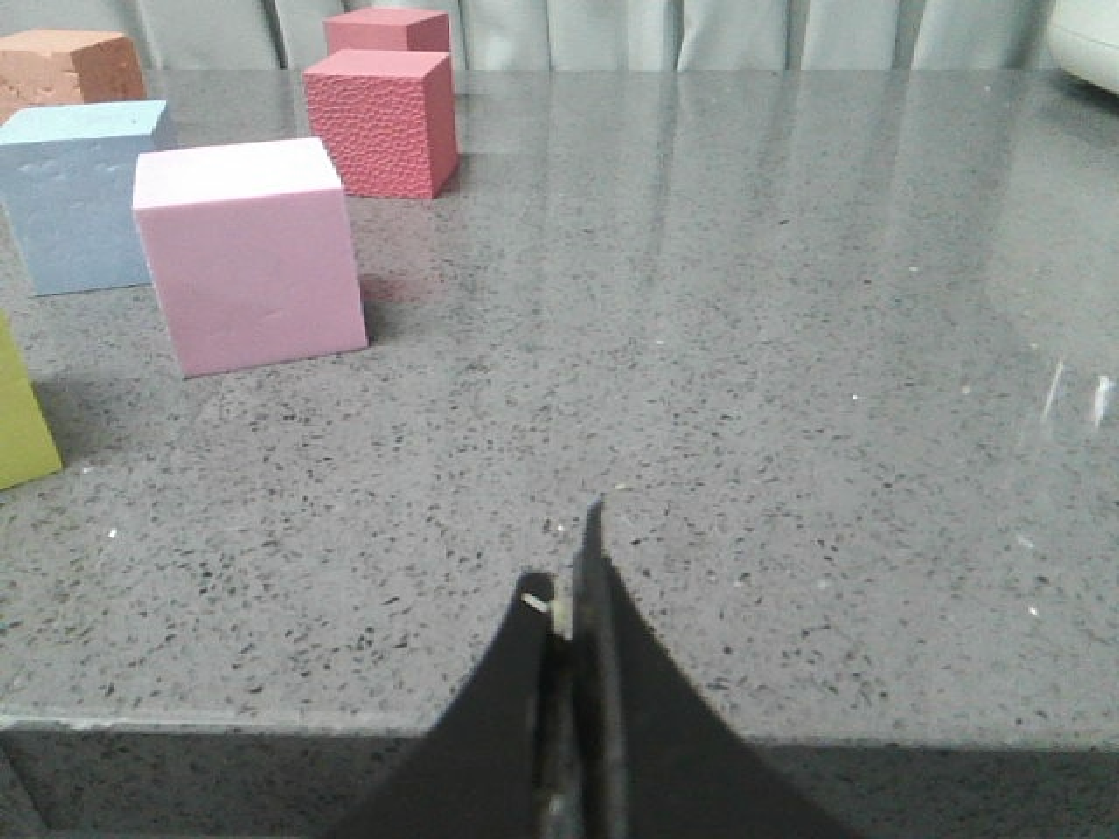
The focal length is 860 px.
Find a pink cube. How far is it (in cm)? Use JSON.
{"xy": [242, 226], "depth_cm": 27.1}
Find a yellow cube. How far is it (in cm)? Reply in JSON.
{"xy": [28, 455], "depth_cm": 24.0}
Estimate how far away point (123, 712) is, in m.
0.178
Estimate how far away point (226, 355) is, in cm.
29.1
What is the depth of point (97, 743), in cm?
17.6
